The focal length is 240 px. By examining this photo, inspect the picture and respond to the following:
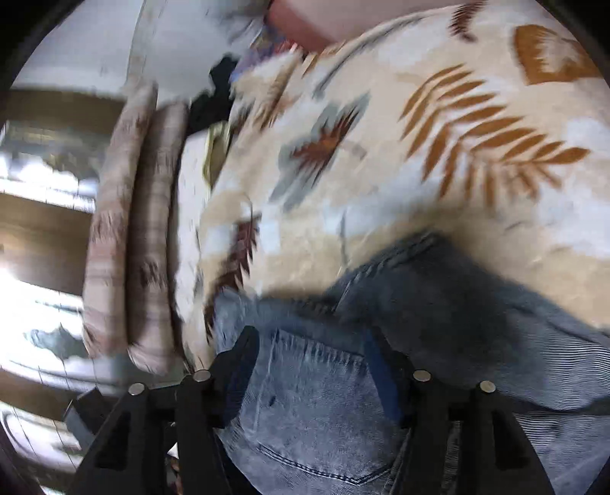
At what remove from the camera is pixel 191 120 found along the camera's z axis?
1.578 feet

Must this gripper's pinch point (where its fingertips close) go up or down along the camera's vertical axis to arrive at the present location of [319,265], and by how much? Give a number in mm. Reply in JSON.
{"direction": "up", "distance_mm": 38}

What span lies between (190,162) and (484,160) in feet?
1.749

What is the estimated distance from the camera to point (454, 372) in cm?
9.3

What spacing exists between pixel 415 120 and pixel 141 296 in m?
0.520

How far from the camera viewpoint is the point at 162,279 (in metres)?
0.409

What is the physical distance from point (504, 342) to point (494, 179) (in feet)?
0.313

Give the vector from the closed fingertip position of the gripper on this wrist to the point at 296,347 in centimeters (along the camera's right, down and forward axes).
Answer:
(-1.0, 1.6, 1.7)

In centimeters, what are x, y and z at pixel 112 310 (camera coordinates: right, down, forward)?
(-35.3, 7.7, 30.5)

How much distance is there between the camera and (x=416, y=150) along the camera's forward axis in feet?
0.483

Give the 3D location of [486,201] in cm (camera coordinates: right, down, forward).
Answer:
(10.6, -4.0, 10.6)

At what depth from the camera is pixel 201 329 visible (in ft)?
1.164

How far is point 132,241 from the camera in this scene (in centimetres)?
38.5

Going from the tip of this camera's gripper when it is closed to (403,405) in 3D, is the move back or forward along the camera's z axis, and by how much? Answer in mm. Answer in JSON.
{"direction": "back", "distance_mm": 64}

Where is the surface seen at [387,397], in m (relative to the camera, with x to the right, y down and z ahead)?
(0.029, 0.049, 0.075)

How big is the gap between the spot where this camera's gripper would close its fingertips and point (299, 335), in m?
0.021

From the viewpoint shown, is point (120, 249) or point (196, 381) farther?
point (120, 249)

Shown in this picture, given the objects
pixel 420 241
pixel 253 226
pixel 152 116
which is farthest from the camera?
pixel 152 116

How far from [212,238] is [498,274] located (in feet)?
1.024

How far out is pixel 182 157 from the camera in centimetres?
45.7

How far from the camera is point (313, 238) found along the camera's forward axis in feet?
0.684

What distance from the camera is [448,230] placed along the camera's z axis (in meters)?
0.124

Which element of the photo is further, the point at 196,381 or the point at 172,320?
the point at 172,320

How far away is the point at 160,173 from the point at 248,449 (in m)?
0.531

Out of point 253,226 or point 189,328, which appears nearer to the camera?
point 253,226

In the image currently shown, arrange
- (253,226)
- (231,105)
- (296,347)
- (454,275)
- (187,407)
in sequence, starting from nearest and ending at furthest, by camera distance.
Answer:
(187,407) → (454,275) → (296,347) → (253,226) → (231,105)

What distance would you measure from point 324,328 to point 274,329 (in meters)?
0.041
